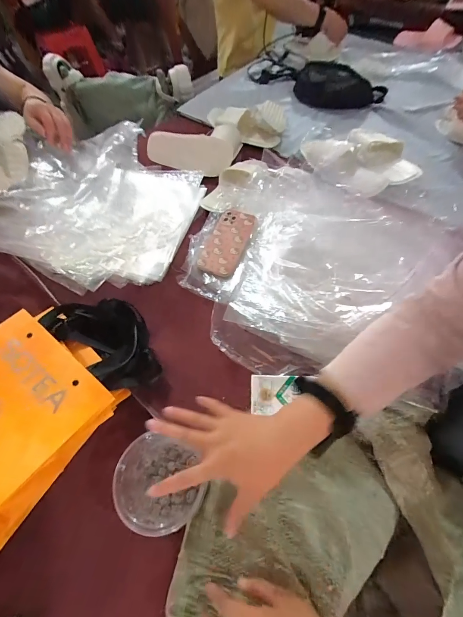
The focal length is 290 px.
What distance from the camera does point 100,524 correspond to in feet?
1.49

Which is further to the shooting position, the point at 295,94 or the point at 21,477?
the point at 295,94

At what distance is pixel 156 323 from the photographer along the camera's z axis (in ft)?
1.77

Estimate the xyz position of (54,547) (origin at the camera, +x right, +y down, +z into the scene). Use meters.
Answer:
(-0.250, 0.339, 0.417)

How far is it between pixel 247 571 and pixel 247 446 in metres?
0.19

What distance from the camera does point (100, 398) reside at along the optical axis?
0.40m

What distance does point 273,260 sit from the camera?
0.58m

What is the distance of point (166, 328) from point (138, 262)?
6.19 inches

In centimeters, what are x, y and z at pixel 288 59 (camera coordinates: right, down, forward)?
(19.6, -85.9, 101.8)

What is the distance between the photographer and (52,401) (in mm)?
382

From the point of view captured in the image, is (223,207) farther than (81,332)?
Yes

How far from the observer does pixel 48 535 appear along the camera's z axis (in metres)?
0.42

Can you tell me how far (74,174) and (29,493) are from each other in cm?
60.8

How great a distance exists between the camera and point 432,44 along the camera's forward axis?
0.98 meters

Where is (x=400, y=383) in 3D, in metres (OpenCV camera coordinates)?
(0.177, 0.079, 0.309)

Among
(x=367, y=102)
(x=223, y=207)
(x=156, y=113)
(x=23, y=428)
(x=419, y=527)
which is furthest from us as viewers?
(x=156, y=113)

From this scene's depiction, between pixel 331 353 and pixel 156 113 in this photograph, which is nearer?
pixel 331 353

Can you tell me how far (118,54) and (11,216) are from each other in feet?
4.83

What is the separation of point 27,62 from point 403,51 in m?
2.04

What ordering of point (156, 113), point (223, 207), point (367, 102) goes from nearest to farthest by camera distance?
point (223, 207)
point (367, 102)
point (156, 113)

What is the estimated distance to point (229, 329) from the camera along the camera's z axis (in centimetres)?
52.9

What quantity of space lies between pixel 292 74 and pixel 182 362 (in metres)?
1.06

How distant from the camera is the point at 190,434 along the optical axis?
34.1 centimetres
